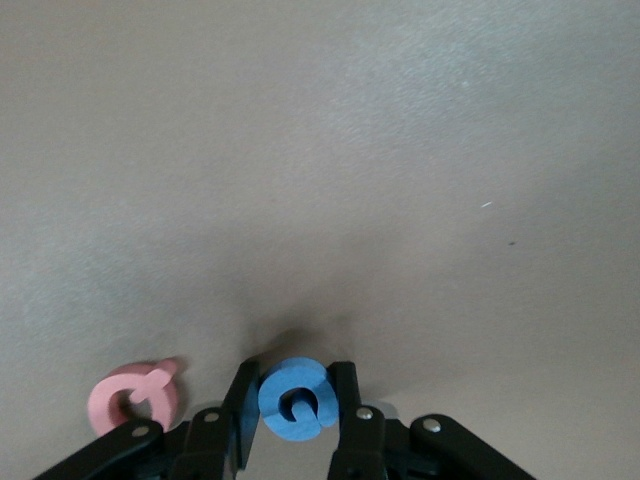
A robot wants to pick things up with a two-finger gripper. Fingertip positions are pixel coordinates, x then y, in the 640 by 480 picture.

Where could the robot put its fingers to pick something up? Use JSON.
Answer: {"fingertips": [[42, 368], [234, 412]]}

